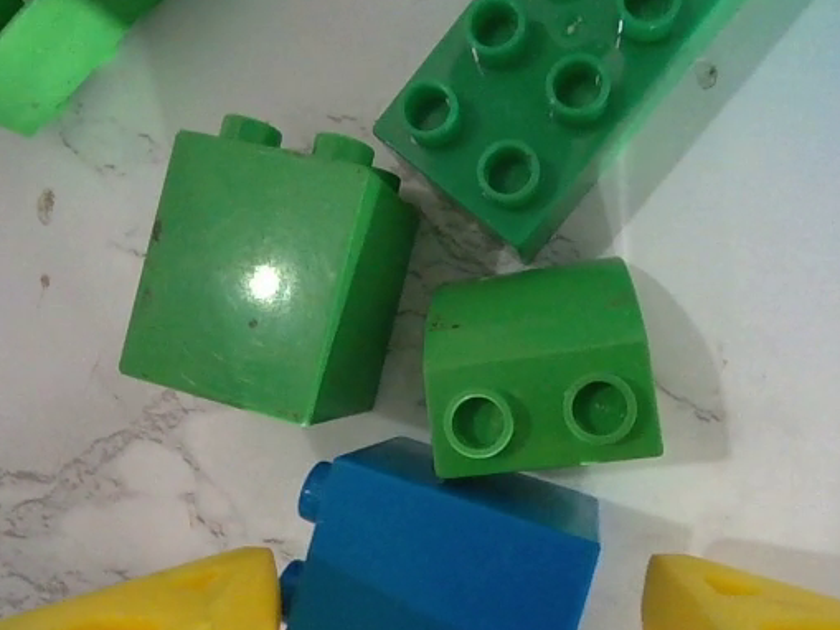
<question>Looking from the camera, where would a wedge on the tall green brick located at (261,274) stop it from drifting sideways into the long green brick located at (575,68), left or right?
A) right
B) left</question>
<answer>A</answer>
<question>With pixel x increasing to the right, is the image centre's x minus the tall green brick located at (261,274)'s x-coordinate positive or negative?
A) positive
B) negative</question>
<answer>A</answer>
